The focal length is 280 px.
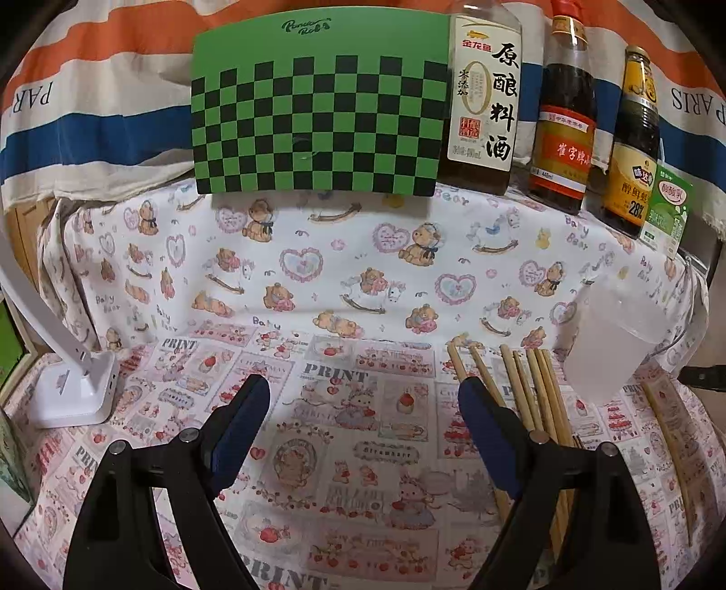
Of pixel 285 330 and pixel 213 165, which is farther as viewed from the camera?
pixel 285 330

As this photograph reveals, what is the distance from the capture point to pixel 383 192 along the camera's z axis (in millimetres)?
171

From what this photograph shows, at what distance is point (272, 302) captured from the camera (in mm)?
248

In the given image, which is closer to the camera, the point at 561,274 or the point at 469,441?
the point at 469,441

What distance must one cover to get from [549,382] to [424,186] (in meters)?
0.207

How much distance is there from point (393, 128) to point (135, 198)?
25.6 cm

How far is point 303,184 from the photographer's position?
0.170m

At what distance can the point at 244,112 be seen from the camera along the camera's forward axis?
139 mm

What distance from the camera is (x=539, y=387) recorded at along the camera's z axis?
0.685 feet

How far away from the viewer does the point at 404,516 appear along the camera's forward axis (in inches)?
5.02

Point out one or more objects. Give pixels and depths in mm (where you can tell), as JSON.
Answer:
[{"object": "cooking wine bottle", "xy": [483, 100], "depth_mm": 163}, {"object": "translucent plastic cup", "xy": [613, 336]}, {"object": "bench", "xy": [354, 409], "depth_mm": 198}, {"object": "green checkered board", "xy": [318, 118], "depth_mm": 143}, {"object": "green carton", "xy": [667, 213]}]

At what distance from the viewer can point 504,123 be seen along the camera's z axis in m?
0.172

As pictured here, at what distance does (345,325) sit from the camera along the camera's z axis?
0.262 m

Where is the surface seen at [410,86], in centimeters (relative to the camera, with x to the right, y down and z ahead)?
(2.9, -12.8, 12.7)

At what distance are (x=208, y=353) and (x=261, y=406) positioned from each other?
6.67 inches

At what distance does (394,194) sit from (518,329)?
0.596 ft

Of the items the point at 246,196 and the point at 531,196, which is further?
the point at 531,196

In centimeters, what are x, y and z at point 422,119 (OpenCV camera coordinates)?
(3.7, -11.1, 13.9)
